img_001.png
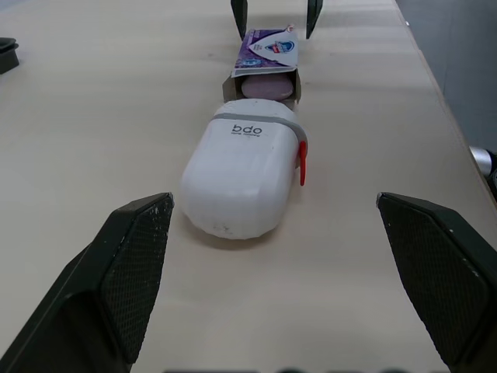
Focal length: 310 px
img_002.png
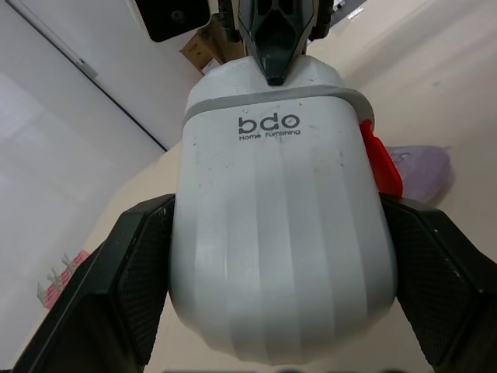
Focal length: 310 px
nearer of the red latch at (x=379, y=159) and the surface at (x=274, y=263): the surface at (x=274, y=263)
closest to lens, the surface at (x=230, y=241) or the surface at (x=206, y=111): the surface at (x=230, y=241)
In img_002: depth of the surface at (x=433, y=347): 2.7 inches
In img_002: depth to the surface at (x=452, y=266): 2.4 inches
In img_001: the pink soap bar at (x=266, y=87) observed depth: 10.7 inches
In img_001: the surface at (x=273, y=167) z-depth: 6.8 inches
